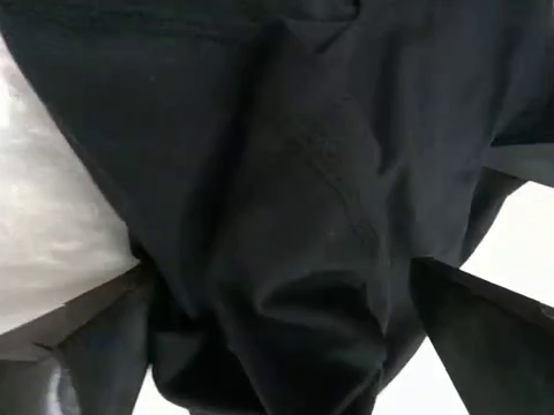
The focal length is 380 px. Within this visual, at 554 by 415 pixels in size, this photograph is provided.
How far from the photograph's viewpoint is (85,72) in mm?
89

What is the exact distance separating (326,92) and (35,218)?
8.8cm

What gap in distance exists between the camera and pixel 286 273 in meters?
0.11

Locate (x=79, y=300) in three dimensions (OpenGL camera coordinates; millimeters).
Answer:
(-42, -19, -75)

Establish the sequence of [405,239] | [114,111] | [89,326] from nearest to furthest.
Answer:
1. [89,326]
2. [114,111]
3. [405,239]

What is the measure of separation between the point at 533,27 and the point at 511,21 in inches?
0.53

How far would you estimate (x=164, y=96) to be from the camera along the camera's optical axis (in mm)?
99

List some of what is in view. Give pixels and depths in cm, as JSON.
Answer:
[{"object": "black garment", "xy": [261, 334], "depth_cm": 11.3}, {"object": "cloth", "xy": [272, 288], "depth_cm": 11.2}]

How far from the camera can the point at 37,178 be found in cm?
8.7

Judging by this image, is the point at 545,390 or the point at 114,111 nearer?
the point at 545,390

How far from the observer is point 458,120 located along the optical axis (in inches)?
6.30

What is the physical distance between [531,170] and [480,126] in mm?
32

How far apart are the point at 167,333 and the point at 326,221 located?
0.06m

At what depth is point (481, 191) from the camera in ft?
0.60

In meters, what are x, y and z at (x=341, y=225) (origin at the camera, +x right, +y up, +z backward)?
(0.020, -0.006, -0.122)

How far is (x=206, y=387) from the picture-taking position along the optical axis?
0.11 metres

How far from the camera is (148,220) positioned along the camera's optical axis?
102 mm

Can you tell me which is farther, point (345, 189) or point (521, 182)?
point (521, 182)
